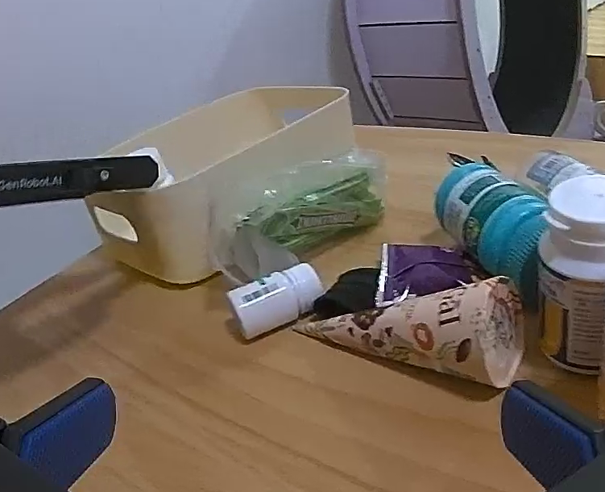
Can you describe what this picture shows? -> A gripper's view of a table holding a cream plastic basket, a clear bag with green contents, a cone-shaped package, a purple packet and several bottles.
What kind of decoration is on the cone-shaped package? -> It has small printed illustrations and dark lettering on a pale pinkish background.
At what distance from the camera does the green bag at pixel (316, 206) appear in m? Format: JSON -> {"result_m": 0.364}
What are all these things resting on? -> They are on a light brown tabletop with a wood grain.
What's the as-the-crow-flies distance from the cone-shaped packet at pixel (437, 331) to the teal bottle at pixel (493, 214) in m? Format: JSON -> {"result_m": 0.082}
